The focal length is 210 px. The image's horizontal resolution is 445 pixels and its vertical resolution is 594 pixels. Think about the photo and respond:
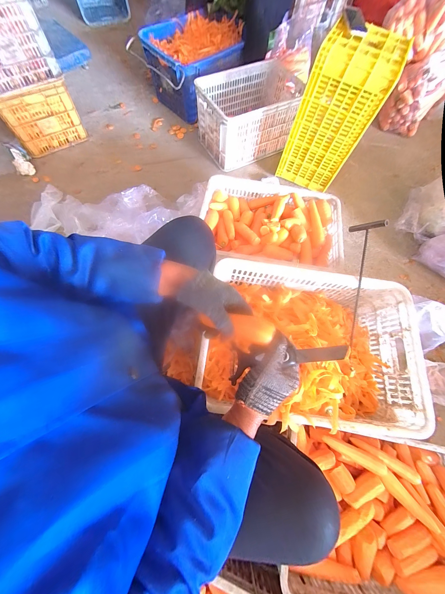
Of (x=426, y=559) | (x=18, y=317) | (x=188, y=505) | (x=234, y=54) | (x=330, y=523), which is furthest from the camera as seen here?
(x=234, y=54)

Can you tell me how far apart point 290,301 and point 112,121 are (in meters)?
1.573

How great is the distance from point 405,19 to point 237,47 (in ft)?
3.150

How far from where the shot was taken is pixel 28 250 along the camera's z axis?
291 mm

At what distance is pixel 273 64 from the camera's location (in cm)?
117.0

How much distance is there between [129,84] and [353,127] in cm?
154.9

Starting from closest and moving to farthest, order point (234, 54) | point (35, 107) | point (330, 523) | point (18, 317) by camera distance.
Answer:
1. point (18, 317)
2. point (330, 523)
3. point (35, 107)
4. point (234, 54)

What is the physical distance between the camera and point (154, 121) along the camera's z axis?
131.7 centimetres

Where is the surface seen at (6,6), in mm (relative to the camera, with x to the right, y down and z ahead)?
(-856, -1153, 815)

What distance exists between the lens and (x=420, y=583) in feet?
1.626

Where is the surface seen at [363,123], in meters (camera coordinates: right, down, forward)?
(0.589, -0.723, 0.859)

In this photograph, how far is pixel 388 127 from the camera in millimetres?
1392

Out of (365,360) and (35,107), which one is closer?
(365,360)

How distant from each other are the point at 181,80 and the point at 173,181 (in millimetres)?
495

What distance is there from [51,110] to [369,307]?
176.4 cm

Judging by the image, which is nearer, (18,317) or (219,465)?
(18,317)

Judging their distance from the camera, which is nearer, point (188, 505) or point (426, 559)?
point (188, 505)

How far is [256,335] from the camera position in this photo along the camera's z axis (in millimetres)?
323

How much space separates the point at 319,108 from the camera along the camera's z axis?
872 millimetres

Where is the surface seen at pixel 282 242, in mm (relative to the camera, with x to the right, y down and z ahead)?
(234, -216, 808)

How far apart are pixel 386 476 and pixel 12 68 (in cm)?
202.4

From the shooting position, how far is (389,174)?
51.44 inches

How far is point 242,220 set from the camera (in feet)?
2.727
